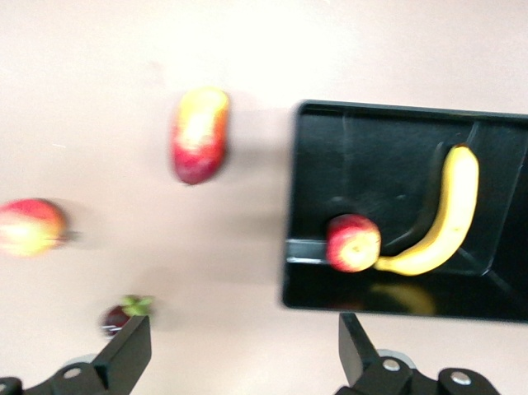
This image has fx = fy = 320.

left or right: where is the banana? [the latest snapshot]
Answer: Right.
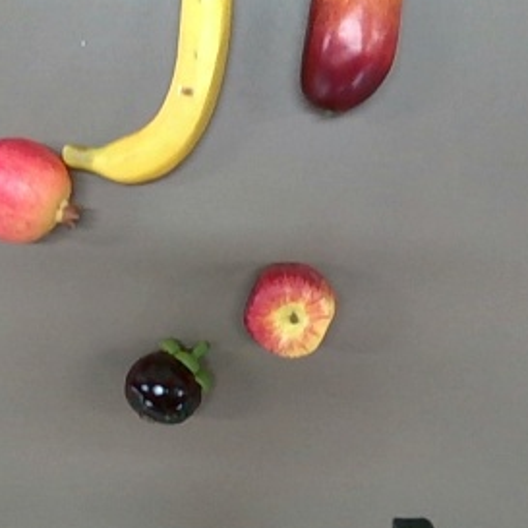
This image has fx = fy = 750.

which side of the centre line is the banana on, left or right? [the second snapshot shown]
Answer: Left.
